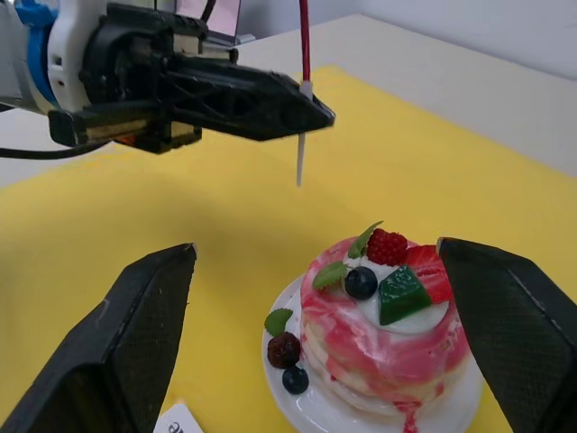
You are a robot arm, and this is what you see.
**Please compute the straight-line distance between the surface at (126, 288) and the plate at (288, 398). I need it in centimetres.**
14.8

**How far is the plate at (288, 398) from where the picture was taken, in centimetres?**
18.8

**Estimate the distance that separates the surface at (75, 83) and the surface at (238, 67). I need it in centimetres.**
7.2

**How far is the surface at (418, 300) located from the surface at (176, 344), in centimetres?**
10.3

**How far is the surface at (380, 260) located from the surface at (464, 303), in centimetres?**
7.6

